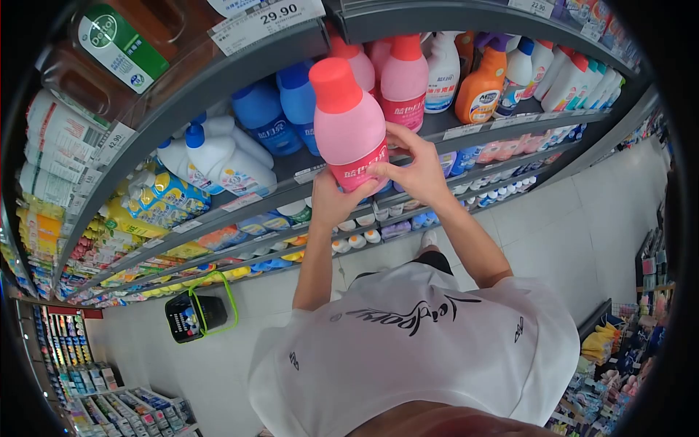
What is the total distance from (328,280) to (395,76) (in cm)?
39.9

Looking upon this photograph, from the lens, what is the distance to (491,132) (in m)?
0.503

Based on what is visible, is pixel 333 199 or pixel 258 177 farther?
pixel 258 177

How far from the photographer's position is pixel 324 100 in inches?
7.32

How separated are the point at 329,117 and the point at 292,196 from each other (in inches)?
13.40

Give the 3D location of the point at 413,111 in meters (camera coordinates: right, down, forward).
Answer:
(0.134, -0.204, 0.356)

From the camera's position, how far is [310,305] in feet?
1.457

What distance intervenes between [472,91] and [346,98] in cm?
31.7

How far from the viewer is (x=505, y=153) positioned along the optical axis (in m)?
0.637

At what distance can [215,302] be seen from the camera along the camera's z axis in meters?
1.769

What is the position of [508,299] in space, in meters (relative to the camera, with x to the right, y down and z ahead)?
(0.230, 0.104, 0.230)

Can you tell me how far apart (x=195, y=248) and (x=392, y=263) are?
1.155 meters

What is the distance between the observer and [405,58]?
0.246 metres

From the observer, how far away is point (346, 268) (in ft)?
5.120

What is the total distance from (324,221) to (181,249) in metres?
0.716

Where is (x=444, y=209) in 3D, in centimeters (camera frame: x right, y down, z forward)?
(15.1, -2.1, 29.9)

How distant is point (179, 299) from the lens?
1.460m

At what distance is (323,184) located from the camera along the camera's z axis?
1.089 ft

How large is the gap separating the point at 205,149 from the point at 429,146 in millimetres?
328
